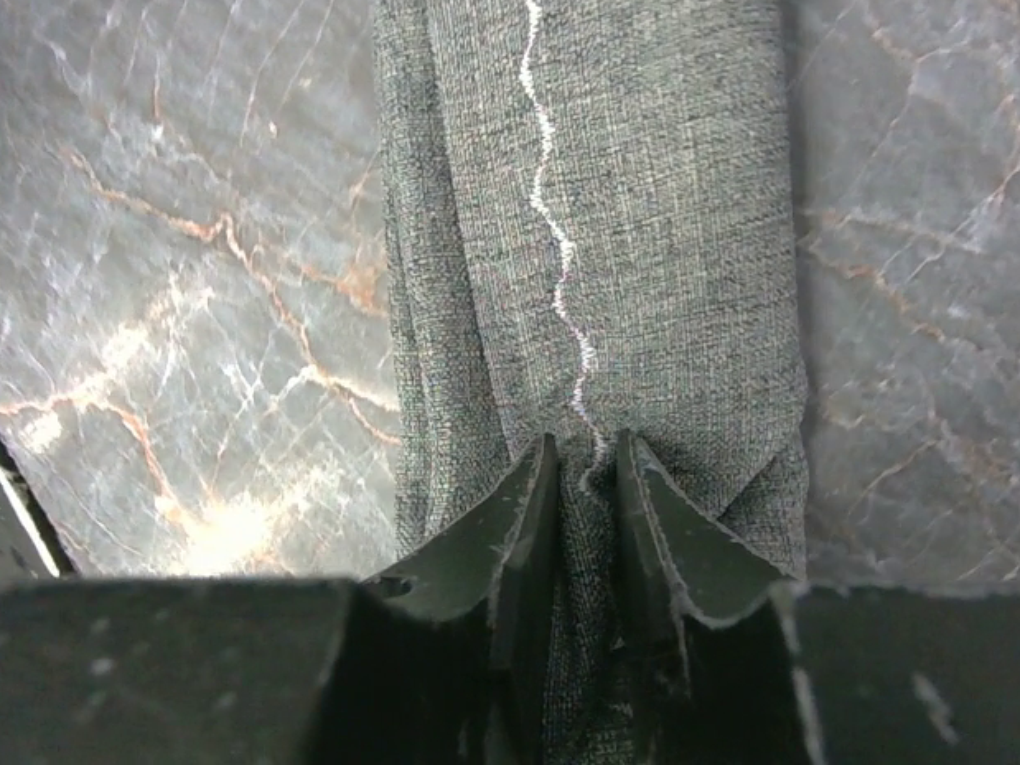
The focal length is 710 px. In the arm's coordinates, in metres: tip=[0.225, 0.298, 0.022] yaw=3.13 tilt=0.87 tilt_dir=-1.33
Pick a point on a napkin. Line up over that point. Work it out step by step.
Napkin: at (641, 221)
Where the gripper would land: (586, 451)
Gap right in the picture: about 0.011 m
Gap up in the picture: about 0.047 m
Picture right, in the arm's axes = (cos(yaw), sin(yaw)) = (cos(3.13), sin(3.13)) = (-1.000, 0.012)
Picture up, in the arm's axes = (-sin(yaw), cos(yaw)) = (-0.012, -1.000)
Move = gap right * picture right + gap up * picture up = 0.011 * (-1.000, 0.012) + 0.047 * (-0.012, -1.000) = (-0.012, -0.047) m
Goal = tip + move = (0.225, 0.298) + (-0.012, -0.047) = (0.213, 0.251) m
Length of the move = sqrt((-0.012)^2 + (-0.047)^2) = 0.049 m
Lined up before moving (within 0.02 m)? 0.049 >= 0.02, so no
